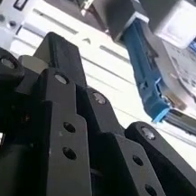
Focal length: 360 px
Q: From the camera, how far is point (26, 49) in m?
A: Maybe 0.39 m.
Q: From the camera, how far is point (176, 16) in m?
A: Maybe 0.23 m.
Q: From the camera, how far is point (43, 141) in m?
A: Maybe 0.08 m.
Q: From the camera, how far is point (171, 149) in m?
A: Maybe 0.12 m.
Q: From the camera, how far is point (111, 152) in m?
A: Maybe 0.10 m.
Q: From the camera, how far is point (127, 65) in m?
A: Maybe 0.42 m.
